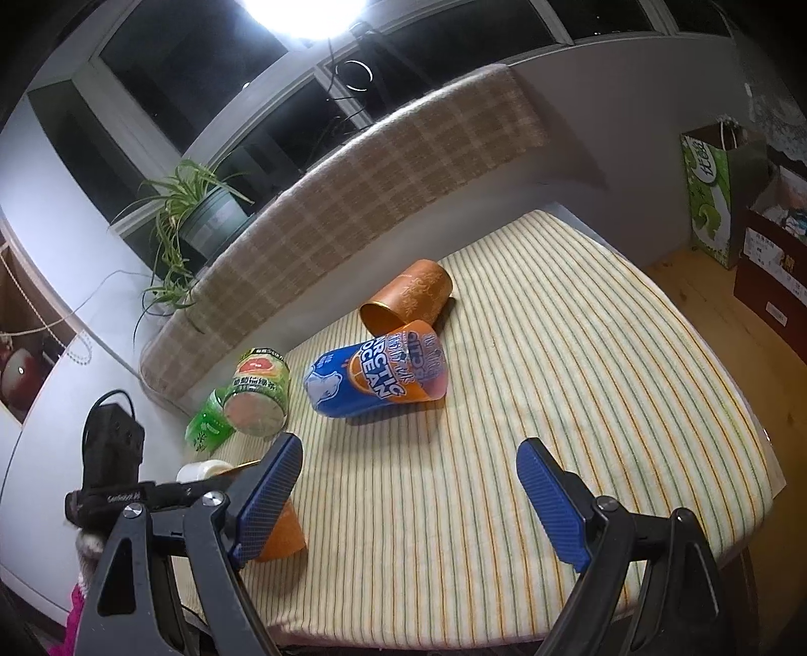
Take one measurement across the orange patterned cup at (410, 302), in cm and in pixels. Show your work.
True size ≈ 10.2 cm
Endpoints: (372, 334), (448, 273)
Size in the image = √((448 - 372)² + (334 - 273)²) = 97 px
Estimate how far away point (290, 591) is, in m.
0.204
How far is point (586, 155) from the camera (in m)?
0.333
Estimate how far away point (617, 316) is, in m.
0.204
